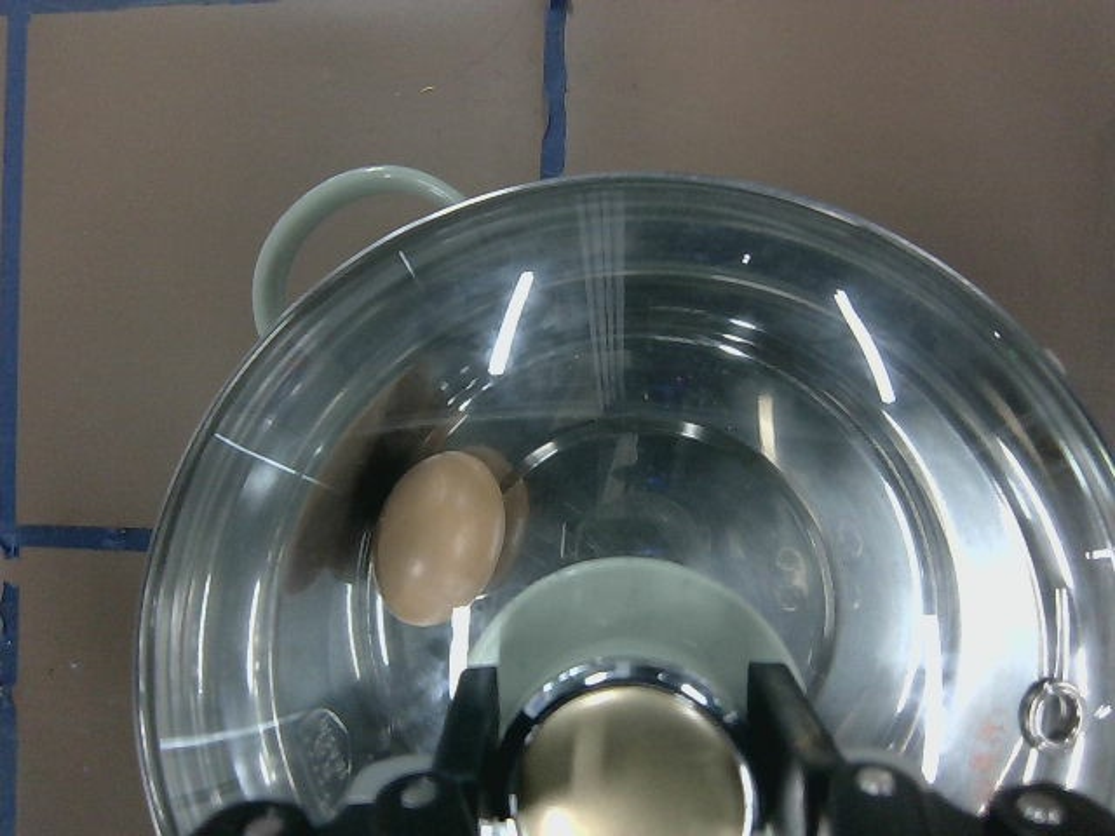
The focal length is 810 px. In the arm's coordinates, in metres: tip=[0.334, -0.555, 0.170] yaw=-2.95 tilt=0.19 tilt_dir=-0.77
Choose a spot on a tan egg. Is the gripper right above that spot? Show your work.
Tan egg: at (439, 532)
Where the gripper would land: (622, 715)
Gap right in the image ~ -0.062 m
Gap up in the image ~ 0.029 m
Image right, in the arm's axes = (cos(yaw), sin(yaw)) = (cos(-2.95), sin(-2.95)) = (-0.982, -0.190)
Image up, in the arm's axes = (-sin(yaw), cos(yaw)) = (0.190, -0.982)
Move = gap right * image right + gap up * image up = -0.062 * (-0.982, -0.190) + 0.029 * (0.190, -0.982) = (0.066, -0.017) m
Target = tip + move = (0.334, -0.555) + (0.066, -0.017) = (0.400, -0.572) m
Length of the move = sqrt(0.066**2 + (-0.017)**2) = 0.068 m
Lined up (within 0.02 m)? 0.068 >= 0.02, so no
